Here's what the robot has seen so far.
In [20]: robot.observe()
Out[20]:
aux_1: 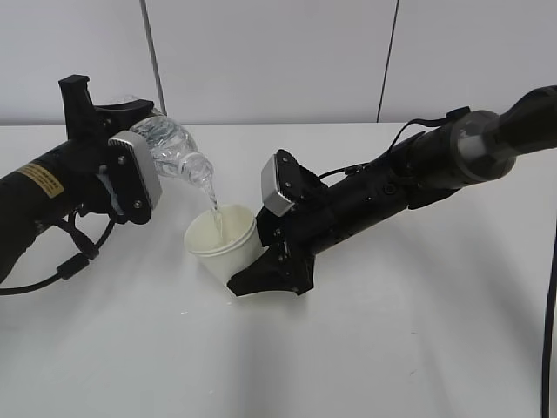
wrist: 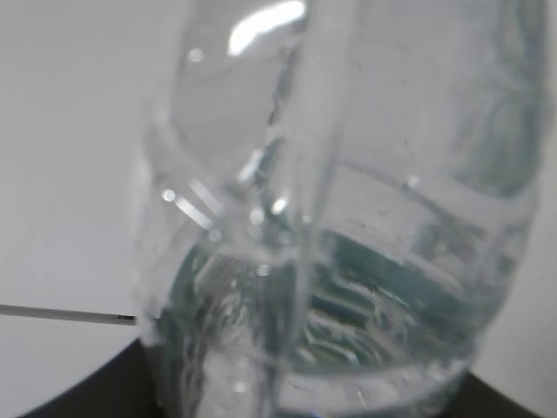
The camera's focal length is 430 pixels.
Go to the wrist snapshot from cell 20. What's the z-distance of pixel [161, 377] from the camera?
Roughly 78 mm.
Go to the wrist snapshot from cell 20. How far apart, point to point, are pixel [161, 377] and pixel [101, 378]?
Roughly 10 mm.
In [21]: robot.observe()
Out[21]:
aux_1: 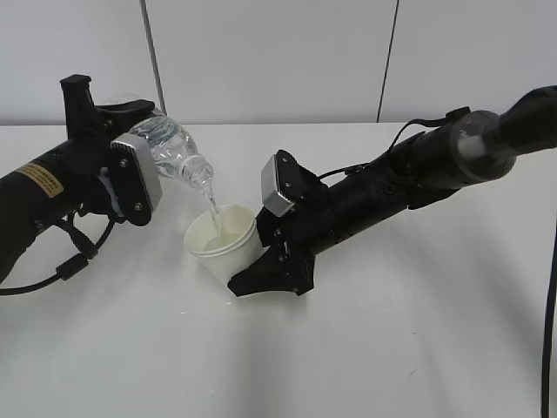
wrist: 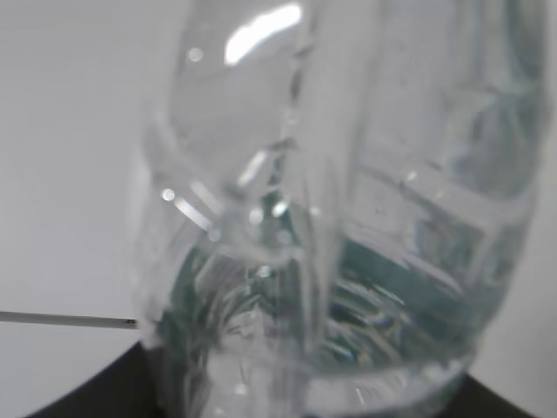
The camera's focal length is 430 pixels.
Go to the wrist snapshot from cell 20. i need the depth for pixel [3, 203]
Roughly 309 mm.
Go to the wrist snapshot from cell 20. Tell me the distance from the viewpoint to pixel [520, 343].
Roughly 272 mm.
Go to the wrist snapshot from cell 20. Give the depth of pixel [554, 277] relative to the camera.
Roughly 252 mm.
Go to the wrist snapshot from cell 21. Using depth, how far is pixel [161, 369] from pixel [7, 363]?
Roughly 339 mm.
